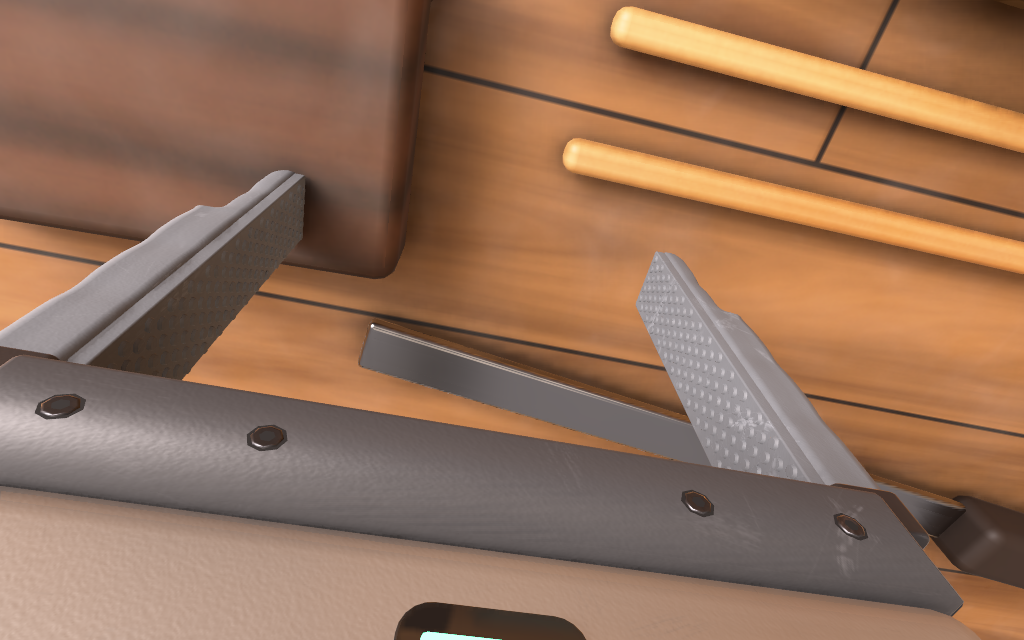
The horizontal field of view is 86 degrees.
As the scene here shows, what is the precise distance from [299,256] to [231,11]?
8.0cm

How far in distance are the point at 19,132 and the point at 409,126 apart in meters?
0.128

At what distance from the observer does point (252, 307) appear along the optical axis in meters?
0.256

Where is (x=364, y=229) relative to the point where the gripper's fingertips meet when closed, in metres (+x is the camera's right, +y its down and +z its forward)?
(-0.043, -0.005, -0.004)

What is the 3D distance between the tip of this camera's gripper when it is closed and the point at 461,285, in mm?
50

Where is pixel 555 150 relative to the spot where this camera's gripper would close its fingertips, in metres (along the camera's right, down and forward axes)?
(0.029, -0.041, 0.018)

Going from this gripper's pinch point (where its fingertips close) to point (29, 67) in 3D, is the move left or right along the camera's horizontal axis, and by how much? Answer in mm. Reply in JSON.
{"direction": "left", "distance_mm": 141}

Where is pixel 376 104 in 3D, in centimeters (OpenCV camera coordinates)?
(-4.5, -7.1, 18.2)

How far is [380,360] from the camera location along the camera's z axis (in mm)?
255

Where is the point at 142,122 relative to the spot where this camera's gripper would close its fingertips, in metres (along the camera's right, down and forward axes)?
(-0.111, -0.037, -0.024)

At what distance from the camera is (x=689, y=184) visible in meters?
0.219

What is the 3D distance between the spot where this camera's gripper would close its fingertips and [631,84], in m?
0.085

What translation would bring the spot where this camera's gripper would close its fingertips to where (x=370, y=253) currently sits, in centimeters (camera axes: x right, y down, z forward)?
(-4.2, 0.3, 0.1)

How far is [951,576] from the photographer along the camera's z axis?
1.190ft

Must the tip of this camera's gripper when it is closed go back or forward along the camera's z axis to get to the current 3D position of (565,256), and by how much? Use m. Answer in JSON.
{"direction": "forward", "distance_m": 0.041}

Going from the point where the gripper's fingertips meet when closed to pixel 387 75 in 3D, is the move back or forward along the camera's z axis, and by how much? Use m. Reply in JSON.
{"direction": "back", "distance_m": 0.029}

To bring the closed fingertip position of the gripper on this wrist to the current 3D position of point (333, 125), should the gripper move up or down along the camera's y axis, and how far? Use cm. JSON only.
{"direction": "up", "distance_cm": 3.7}

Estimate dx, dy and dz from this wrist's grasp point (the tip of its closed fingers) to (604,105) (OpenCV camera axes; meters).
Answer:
(0.048, -0.056, 0.010)

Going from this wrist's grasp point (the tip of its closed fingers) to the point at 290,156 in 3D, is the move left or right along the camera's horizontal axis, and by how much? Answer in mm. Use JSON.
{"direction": "left", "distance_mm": 65}
